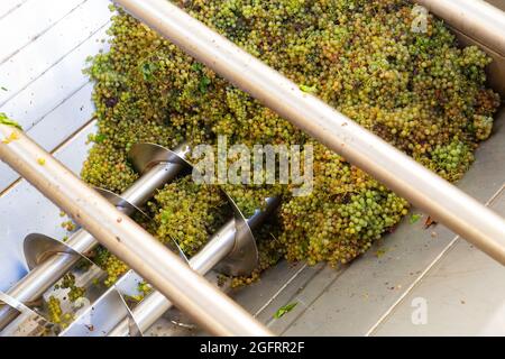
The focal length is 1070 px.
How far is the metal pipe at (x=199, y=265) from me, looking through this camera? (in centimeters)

271.9

